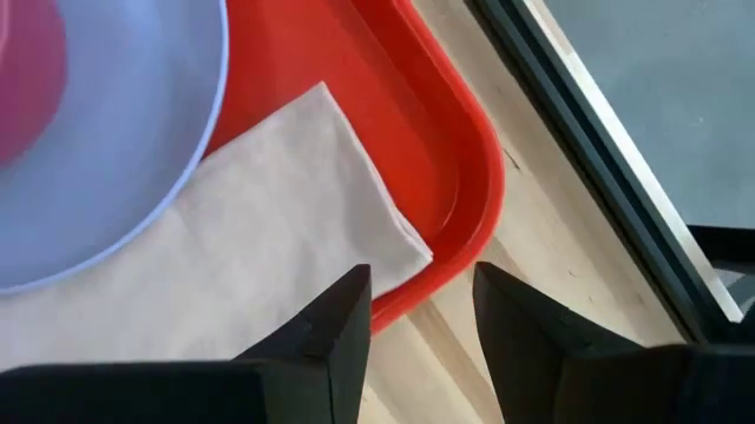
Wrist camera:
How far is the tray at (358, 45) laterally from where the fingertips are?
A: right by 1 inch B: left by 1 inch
B
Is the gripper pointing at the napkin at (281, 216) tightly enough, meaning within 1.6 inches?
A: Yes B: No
B
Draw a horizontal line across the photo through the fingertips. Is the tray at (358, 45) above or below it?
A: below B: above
B
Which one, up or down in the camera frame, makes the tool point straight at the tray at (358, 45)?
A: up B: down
A
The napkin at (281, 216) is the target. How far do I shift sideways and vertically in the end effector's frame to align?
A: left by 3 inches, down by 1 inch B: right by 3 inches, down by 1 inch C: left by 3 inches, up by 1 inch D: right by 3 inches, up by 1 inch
A
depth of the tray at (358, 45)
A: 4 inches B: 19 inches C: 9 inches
C
